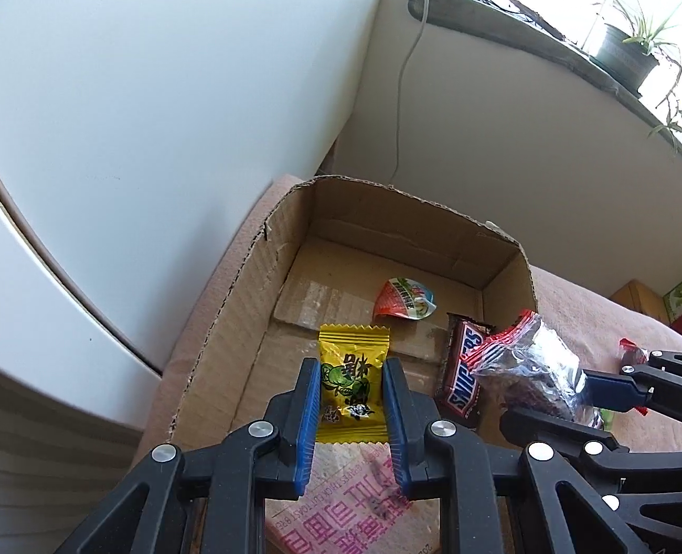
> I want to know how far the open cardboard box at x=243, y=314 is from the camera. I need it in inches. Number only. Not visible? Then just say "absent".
6.7
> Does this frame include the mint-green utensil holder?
No
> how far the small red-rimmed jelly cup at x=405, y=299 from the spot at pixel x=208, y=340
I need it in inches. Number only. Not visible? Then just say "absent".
5.0
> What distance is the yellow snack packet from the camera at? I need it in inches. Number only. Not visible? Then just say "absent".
4.4
